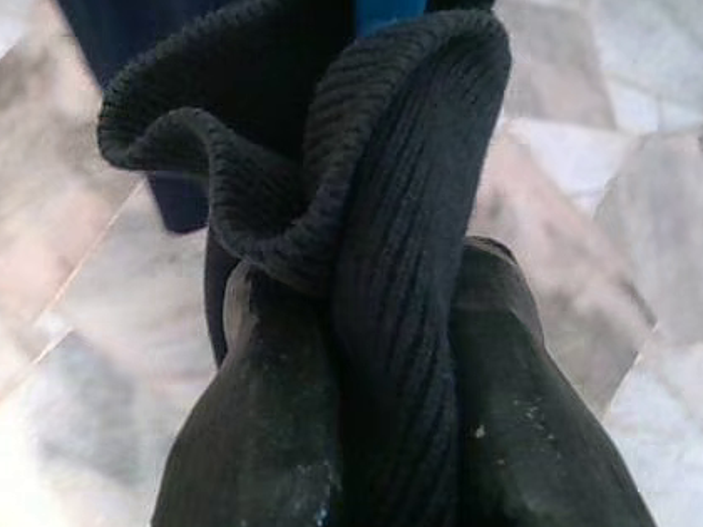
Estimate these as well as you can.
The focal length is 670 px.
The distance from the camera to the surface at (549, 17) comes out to 1.081 m.
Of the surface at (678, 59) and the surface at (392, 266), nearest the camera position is the surface at (392, 266).
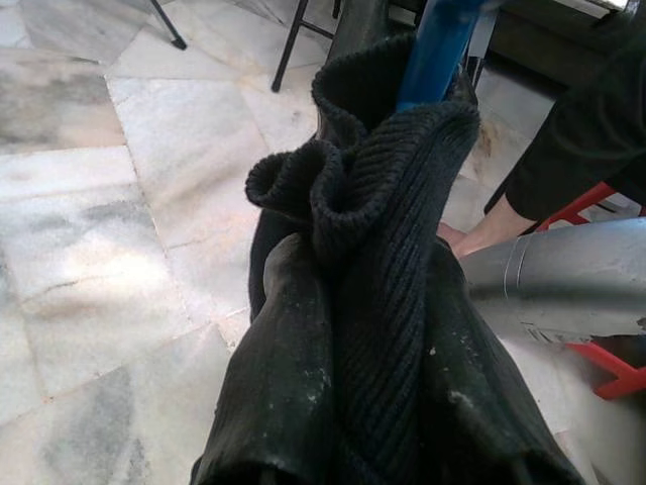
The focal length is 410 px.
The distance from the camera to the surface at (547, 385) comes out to 0.965 m.
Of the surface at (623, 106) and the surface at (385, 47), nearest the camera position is the surface at (385, 47).
